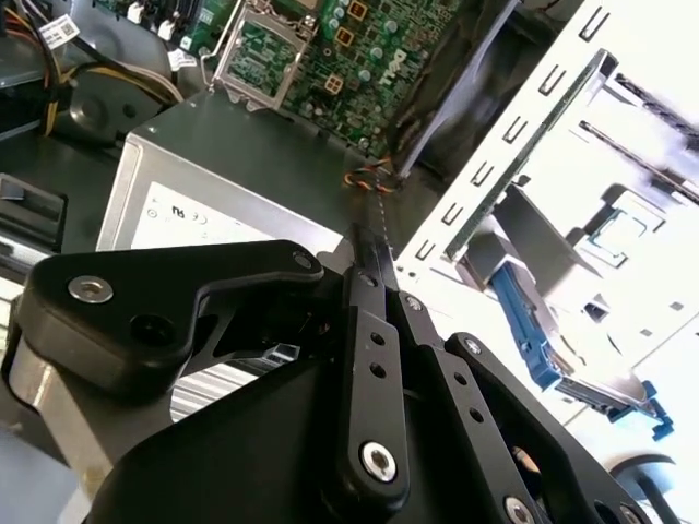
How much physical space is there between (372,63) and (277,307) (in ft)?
0.84

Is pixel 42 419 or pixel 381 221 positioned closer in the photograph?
pixel 42 419

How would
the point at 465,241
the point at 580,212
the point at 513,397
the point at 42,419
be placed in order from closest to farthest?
the point at 42,419
the point at 513,397
the point at 465,241
the point at 580,212

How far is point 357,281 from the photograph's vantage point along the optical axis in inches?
4.65

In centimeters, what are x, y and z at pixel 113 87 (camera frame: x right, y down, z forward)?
(-18.1, -13.3, 32.8)

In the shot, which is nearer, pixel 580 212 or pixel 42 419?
pixel 42 419

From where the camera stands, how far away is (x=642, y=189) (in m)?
0.36

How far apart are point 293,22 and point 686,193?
13.02 inches

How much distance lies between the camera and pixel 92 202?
29.7 cm

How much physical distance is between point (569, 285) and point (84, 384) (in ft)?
0.83

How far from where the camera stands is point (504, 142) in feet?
0.59

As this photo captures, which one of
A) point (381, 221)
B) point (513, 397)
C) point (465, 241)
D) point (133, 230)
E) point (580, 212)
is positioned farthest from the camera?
point (580, 212)

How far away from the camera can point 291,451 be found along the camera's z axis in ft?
0.21

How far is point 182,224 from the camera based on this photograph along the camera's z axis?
0.721 feet

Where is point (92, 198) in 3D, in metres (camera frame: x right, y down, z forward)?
(-0.180, -0.044, 0.301)

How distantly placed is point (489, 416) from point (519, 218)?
27.8 centimetres

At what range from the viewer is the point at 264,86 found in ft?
1.04

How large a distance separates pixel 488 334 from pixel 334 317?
39.0 centimetres

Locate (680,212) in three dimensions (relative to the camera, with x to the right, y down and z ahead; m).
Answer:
(0.291, -0.043, 0.374)

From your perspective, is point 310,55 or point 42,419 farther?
point 310,55

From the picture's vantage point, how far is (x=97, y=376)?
0.07 metres

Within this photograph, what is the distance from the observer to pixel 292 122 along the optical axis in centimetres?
33.4

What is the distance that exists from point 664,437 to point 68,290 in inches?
14.45
